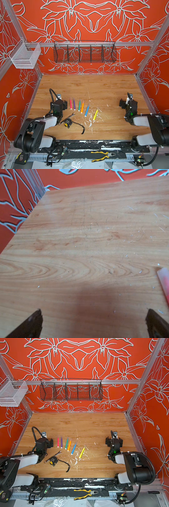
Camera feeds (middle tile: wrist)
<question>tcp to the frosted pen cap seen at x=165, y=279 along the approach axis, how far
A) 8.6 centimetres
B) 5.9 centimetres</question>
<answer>B</answer>
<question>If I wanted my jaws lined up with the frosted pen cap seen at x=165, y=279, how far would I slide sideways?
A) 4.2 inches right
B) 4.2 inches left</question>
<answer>A</answer>
